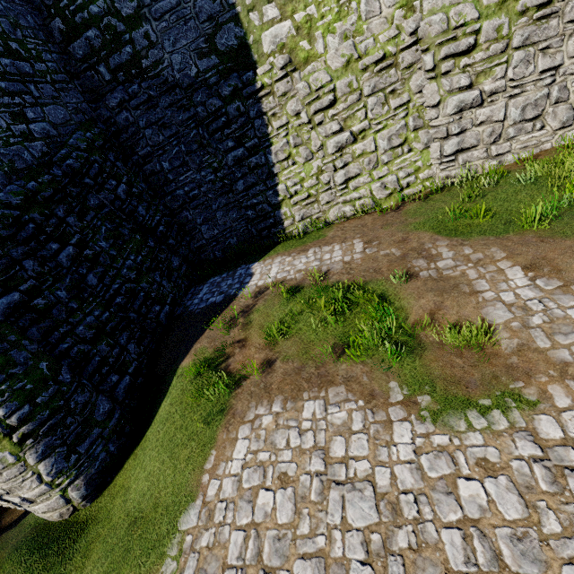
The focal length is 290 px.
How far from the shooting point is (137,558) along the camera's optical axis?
4445 mm

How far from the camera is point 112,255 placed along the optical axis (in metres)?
8.49

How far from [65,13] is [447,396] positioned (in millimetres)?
14928

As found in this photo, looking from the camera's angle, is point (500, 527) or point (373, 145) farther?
point (373, 145)

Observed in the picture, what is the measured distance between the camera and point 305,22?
28.6ft

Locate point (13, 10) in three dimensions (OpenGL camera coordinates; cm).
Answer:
(-803, 811, -841)

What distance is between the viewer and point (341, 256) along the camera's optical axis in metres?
8.54

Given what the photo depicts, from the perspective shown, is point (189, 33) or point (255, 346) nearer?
point (255, 346)

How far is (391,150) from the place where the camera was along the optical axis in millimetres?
9695

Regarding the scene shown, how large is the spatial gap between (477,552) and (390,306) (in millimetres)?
4144

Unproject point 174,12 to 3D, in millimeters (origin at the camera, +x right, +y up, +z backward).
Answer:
(-3481, 8501, -8875)

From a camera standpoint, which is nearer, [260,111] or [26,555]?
[26,555]

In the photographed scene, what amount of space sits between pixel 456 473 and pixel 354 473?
1303 mm

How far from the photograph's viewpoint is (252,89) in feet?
31.3

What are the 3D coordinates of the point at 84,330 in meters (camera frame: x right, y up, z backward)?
(-4.97, -1.07, -7.05)

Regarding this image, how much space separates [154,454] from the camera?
593 cm

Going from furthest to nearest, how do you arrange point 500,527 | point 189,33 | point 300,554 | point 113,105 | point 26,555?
1. point 113,105
2. point 189,33
3. point 26,555
4. point 300,554
5. point 500,527

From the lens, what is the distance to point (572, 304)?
472 cm

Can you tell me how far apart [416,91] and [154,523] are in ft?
41.3

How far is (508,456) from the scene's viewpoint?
11.9 ft

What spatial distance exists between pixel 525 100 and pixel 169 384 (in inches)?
509

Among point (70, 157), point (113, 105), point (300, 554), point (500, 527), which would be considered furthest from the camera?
point (113, 105)

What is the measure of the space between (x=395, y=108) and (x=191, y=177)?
296 inches
